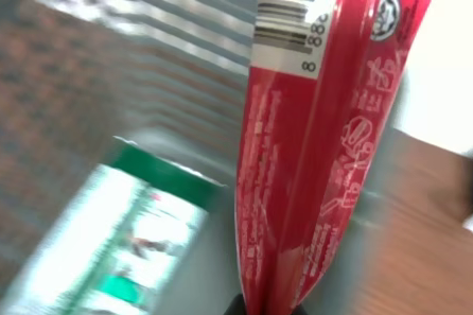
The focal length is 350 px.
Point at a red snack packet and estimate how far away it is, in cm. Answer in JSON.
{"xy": [325, 75], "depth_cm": 6.8}
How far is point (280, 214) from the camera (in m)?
0.07
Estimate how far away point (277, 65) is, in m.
0.07
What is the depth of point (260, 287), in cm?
7.6
